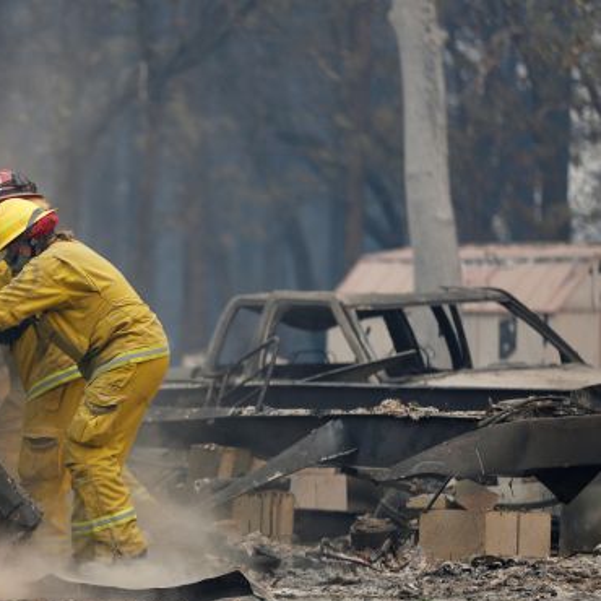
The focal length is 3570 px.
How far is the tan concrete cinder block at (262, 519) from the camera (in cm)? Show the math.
Endpoints: (229, 516), (294, 516)
True span ≈ 35.8 cm
Span in the image = 294 − 229 = 65 px
Depth = focal length × true span ÷ span in the image = 3570 × 35.8 ÷ 65 = 1966.2 cm
